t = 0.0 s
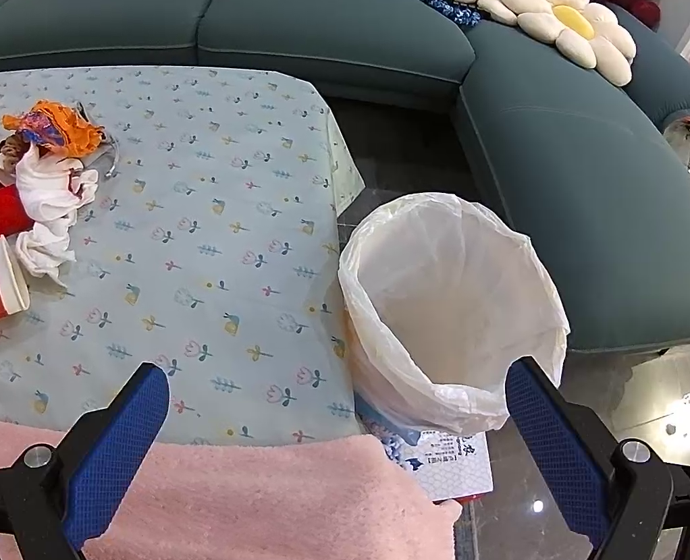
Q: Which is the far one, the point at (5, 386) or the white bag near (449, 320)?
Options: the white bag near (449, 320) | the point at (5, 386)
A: the white bag near (449, 320)
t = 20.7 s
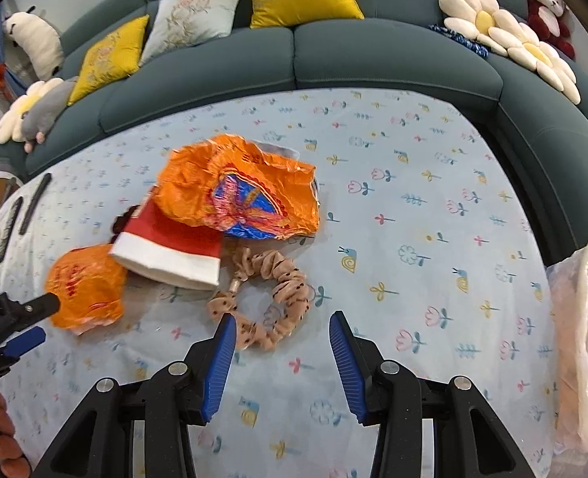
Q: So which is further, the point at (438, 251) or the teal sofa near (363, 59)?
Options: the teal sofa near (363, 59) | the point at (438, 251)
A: the teal sofa near (363, 59)
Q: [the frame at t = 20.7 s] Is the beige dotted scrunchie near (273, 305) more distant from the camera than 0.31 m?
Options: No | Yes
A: No
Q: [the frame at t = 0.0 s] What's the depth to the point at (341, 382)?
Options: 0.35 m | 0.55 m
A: 0.35 m
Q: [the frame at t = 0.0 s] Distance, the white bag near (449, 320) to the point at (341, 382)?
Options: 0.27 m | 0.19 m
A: 0.27 m
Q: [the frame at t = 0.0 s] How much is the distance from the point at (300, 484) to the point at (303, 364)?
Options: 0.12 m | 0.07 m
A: 0.12 m
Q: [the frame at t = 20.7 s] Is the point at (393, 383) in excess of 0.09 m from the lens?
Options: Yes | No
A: No
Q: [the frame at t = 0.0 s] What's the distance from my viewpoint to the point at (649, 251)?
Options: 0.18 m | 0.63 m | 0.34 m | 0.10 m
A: 0.63 m
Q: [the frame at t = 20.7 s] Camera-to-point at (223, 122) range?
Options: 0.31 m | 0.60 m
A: 0.31 m
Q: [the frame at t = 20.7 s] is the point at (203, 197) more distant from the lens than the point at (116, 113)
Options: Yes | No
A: No
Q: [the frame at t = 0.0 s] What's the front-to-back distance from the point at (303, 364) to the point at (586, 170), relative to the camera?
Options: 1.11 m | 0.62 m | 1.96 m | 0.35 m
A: 0.35 m
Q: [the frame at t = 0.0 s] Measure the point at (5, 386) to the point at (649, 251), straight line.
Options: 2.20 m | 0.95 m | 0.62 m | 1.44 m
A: 0.95 m
